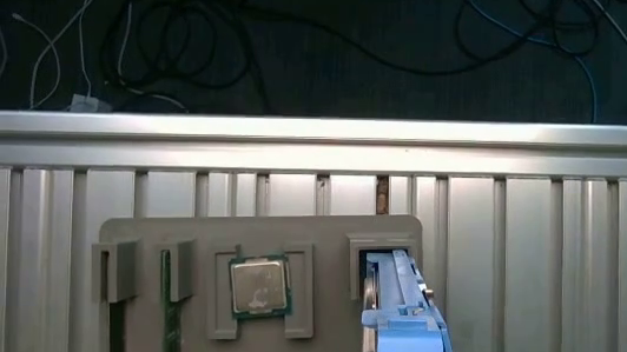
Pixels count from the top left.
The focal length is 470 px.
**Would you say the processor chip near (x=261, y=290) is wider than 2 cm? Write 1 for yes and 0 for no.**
1

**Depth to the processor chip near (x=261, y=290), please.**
28.7 cm

